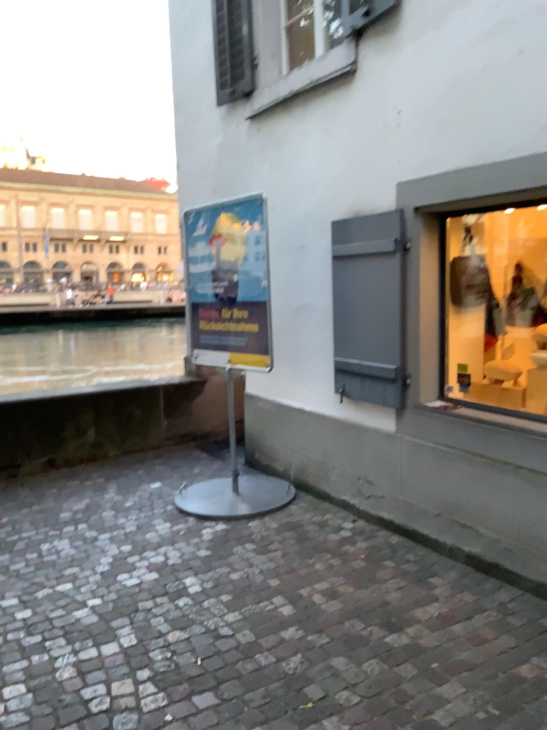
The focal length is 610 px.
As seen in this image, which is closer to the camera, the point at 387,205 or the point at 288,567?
the point at 288,567

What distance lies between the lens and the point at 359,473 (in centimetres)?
424

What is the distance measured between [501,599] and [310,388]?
2.12 m

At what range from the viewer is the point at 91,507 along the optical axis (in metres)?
4.71

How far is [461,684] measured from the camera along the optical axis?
93.6 inches

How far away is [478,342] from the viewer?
13.4 ft

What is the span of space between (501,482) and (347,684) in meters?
1.38

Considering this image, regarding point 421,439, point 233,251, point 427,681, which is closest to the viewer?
point 427,681

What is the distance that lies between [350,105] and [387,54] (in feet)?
1.39

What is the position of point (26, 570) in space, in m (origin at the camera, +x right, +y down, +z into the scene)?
(-1.48, 1.28, 3.64)

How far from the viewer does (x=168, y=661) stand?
2582 mm

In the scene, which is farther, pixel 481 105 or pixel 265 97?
pixel 265 97

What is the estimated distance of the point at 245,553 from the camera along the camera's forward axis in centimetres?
370

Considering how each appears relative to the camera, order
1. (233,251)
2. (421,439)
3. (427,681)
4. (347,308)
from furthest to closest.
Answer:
(233,251) > (347,308) > (421,439) > (427,681)

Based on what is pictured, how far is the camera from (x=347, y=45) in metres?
3.95

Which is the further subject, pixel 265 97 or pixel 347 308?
pixel 265 97

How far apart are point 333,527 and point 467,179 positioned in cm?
233

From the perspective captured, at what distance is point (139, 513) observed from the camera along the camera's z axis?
4.53 metres

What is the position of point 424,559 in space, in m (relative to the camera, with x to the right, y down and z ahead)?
(0.89, 1.18, 3.55)

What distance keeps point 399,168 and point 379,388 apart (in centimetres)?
137

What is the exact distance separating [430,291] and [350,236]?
663mm

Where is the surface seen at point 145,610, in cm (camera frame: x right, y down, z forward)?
(-64, 127, 305)

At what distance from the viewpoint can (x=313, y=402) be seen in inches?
184
